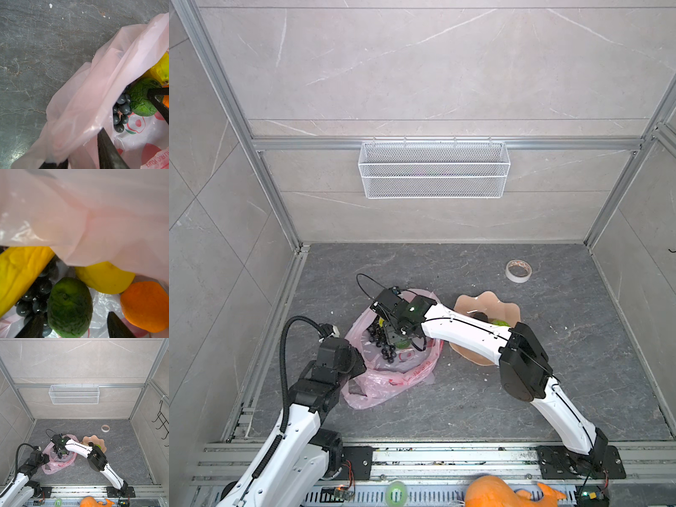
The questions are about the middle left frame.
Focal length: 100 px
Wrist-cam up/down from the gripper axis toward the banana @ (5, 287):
up
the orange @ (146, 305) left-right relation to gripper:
right
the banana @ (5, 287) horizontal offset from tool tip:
left: 4 cm
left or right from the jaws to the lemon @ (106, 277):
right
